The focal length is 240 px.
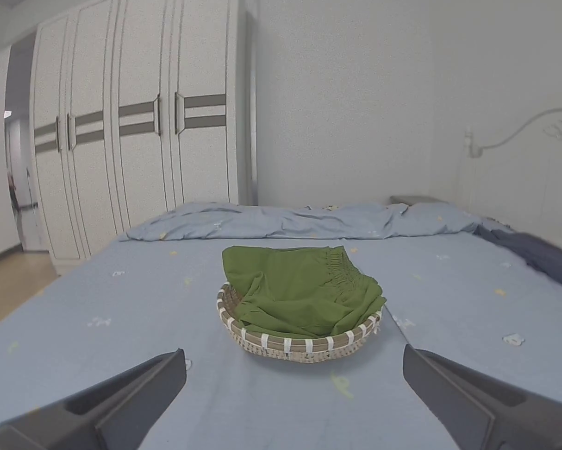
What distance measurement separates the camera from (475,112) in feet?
4.039

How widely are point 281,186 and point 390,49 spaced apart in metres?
1.490

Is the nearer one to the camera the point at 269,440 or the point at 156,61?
the point at 269,440

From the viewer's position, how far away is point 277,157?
1868 mm

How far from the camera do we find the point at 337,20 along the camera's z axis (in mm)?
1560

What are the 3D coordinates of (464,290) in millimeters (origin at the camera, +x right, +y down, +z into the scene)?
(450, 160, 483)

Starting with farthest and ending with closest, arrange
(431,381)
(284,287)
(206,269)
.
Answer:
1. (206,269)
2. (284,287)
3. (431,381)

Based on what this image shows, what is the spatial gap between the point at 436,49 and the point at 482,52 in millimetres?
600

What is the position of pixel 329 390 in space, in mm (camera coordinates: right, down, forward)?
(63, 222, 276)

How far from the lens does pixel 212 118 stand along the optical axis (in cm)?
129.9

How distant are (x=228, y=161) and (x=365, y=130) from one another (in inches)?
45.54

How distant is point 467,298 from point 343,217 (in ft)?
1.894

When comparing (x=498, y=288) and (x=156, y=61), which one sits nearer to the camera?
(x=498, y=288)

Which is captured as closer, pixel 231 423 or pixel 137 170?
pixel 231 423

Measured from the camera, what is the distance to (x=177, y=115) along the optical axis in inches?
50.48

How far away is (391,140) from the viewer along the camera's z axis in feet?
6.020

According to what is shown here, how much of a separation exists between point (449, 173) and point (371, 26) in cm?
137.0

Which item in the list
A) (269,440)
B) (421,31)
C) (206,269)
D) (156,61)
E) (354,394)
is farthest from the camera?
(421,31)

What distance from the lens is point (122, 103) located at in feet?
4.067

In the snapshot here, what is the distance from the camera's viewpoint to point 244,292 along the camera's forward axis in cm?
39.5

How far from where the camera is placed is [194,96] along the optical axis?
49.53 inches

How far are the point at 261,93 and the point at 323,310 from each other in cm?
181.4

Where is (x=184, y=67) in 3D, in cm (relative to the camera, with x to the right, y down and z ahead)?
(-56.9, -91.2, 120.7)
